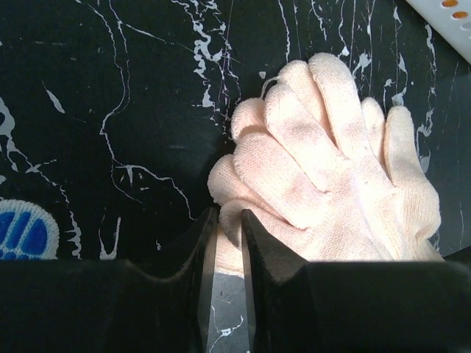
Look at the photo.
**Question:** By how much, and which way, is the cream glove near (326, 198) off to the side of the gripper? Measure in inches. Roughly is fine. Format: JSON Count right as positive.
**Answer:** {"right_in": 2}

